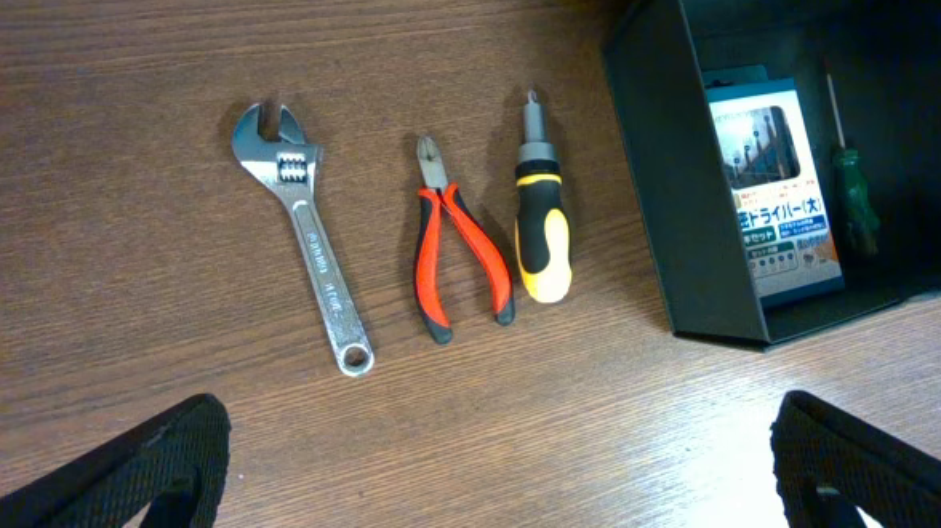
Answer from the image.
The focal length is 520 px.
Q: If a cloth is pulled across the picture starting from the left edge, which gets covered first: the yellow screwdriver @ <541, 224> or the silver wrench @ <282, 160>?
A: The silver wrench
Q: Setting something down next to the silver wrench @ <282, 160> but not between the yellow screwdriver @ <541, 224> and the silver wrench @ <282, 160>, which side of the silver wrench @ <282, 160> should it go, left or right?
A: Left
